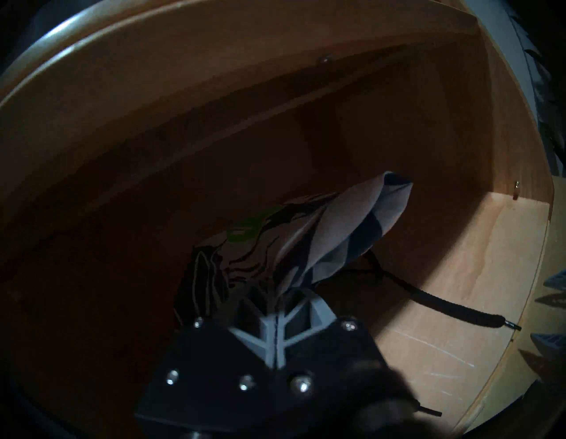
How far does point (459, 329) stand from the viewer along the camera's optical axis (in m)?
0.11

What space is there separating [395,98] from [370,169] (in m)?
0.11

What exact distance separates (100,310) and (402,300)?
25.9 cm

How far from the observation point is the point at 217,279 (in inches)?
6.73

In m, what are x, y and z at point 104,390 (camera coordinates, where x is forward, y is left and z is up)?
(0.111, 0.122, -0.120)

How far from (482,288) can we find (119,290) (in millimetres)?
346

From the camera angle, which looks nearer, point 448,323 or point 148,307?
point 448,323

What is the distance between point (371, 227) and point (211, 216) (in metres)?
0.29

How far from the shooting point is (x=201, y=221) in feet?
1.13

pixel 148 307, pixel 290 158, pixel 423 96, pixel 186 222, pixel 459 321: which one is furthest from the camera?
pixel 290 158

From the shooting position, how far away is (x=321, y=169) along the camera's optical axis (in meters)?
0.41

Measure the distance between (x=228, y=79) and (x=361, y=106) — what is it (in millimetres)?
270

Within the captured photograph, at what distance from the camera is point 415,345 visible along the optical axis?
11.2cm

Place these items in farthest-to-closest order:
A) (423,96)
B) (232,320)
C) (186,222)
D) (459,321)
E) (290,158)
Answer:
(290,158), (186,222), (423,96), (459,321), (232,320)

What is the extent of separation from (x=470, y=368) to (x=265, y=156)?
1.205ft

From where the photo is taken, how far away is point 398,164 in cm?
27.1

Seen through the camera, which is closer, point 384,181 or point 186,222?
point 384,181

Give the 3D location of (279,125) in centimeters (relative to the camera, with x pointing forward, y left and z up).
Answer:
(37.5, 0.1, 16.5)

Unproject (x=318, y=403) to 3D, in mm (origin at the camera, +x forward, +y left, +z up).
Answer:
(45, -9, -44)

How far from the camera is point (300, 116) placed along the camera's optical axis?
380 mm

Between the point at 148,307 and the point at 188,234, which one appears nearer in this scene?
the point at 148,307

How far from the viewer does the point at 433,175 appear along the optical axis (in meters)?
0.24

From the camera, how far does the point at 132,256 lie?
30.2cm
